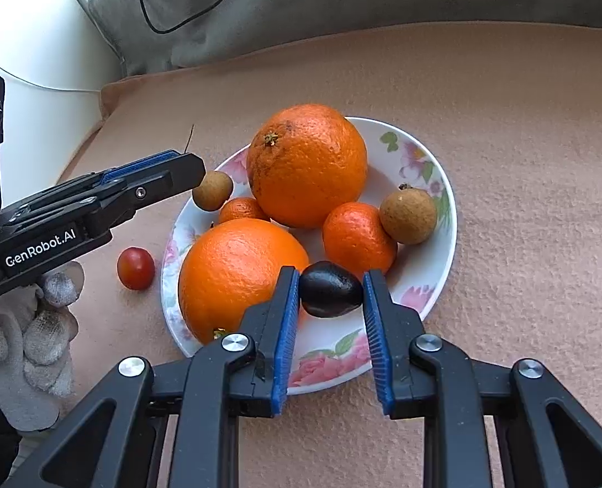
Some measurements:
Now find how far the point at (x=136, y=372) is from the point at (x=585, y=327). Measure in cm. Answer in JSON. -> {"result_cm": 18.0}
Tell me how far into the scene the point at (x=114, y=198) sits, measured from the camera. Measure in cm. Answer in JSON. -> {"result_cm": 13.3}
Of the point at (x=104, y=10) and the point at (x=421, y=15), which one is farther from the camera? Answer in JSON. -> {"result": "point at (x=104, y=10)"}
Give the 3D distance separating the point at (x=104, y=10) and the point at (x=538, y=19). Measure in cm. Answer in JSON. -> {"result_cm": 59.2}
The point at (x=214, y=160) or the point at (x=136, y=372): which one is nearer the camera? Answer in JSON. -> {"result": "point at (x=136, y=372)"}
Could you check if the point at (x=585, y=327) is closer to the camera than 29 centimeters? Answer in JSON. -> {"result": true}
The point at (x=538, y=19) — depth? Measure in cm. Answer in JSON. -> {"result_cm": 20.4}
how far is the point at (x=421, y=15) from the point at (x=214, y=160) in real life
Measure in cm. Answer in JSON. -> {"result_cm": 24.2}
